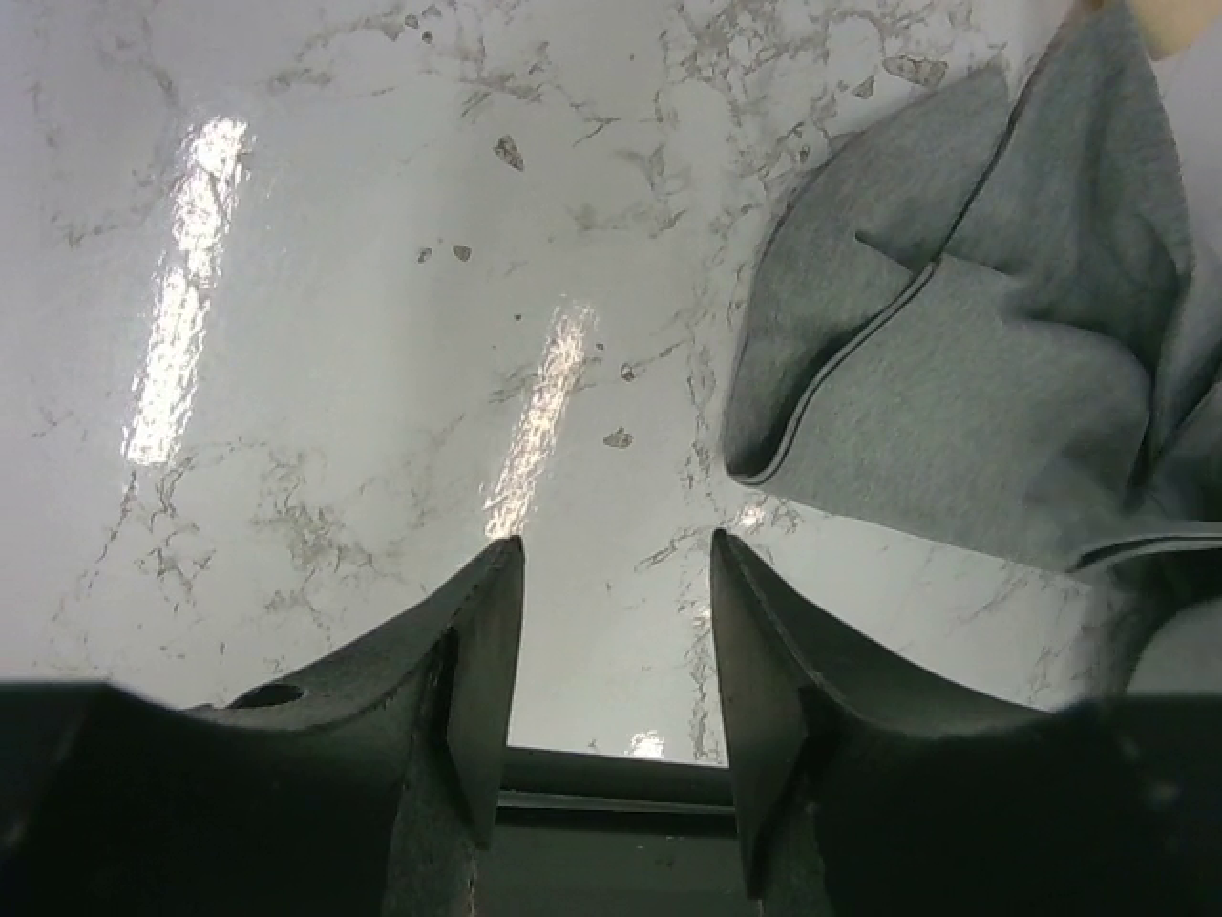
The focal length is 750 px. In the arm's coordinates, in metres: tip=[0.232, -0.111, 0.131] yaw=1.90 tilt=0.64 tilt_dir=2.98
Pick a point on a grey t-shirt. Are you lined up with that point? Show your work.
Grey t-shirt: at (974, 383)
Where the gripper would land if lowered straight down: (501, 409)
Error right in the picture ≈ 0.181 m
Error up in the picture ≈ 0.000 m
Picture right, in the arm's axes = (cos(yaw), sin(yaw)) = (cos(1.90), sin(1.90)) = (-0.323, 0.946)
Picture up, in the arm's axes = (-sin(yaw), cos(yaw)) = (-0.946, -0.323)
Move = error right × picture right + error up × picture up = 0.181 × (-0.323, 0.946) + 0.000 × (-0.946, -0.323) = (-0.058, 0.171) m
Goal = tip + move = (0.232, -0.111) + (-0.058, 0.171) = (0.174, 0.060) m
Distance to move = √((-0.058)² + 0.171²) = 0.181 m
Lined up (within 0.02 m)? 0.181 ≥ 0.02, so no
